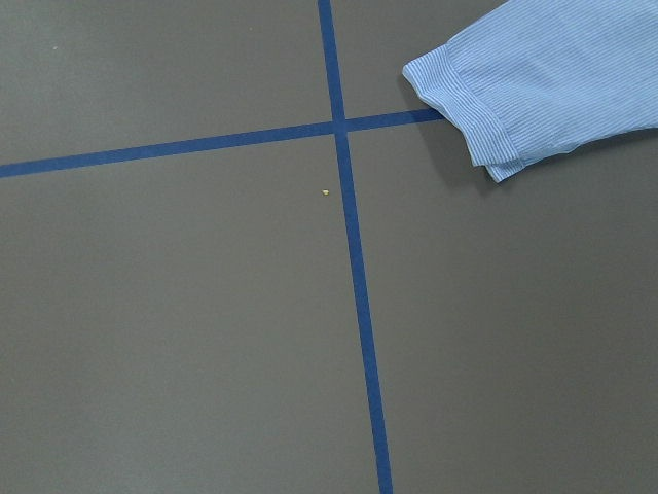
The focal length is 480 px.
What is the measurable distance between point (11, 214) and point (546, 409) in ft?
1.44

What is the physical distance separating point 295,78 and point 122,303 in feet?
0.72

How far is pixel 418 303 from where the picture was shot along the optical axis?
365 millimetres

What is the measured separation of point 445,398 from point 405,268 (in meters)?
0.10

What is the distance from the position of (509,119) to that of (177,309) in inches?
11.48

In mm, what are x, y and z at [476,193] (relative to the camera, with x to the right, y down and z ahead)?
(113, -43, 368)

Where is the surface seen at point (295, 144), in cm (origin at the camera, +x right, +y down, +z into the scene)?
(-2.6, -8.2, 37.3)

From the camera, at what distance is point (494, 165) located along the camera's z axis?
1.176 ft

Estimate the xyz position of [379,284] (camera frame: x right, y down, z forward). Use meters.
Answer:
(0.039, 0.027, 0.366)

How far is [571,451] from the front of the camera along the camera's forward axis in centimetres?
35.7

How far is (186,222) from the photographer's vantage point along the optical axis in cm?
37.2

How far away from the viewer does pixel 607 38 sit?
1.209 ft

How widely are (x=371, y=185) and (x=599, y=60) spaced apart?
20.2cm

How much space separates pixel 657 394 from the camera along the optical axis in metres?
0.36

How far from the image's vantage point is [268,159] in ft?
1.22

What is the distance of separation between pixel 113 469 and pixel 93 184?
22.1 cm

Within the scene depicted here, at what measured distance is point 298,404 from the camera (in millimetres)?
364

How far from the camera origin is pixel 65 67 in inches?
14.95
